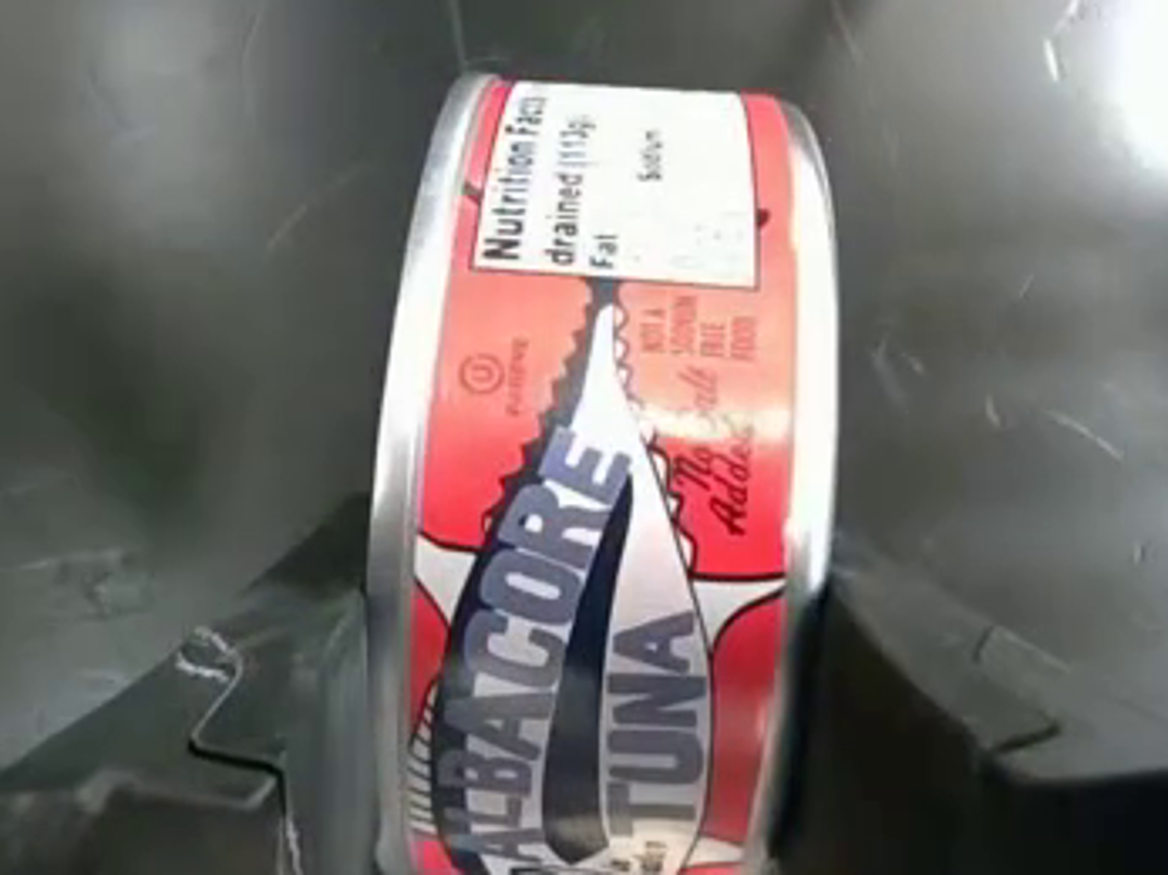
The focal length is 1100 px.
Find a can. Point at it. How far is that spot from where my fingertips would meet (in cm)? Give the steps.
Where the fingertips would meet: pixel (580, 549), depth ~ 10.9 cm
Can: pixel (607, 402), depth ~ 8.6 cm
Forward = object depth - fingertip depth = 8.6 - 10.9 = -2.3 cm
Right of the fingertips ~ 0.0 cm
Down from the fingertips ~ -1.5 cm
Total distance = sqrt(forward**2 + right**2 + down**2) = sqrt((-2.3)**2 + 0.0**2 + (-1.5)**2) = 2.7 cm
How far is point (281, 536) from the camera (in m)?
0.19
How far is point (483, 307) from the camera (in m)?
0.09
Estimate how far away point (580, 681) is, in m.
0.09
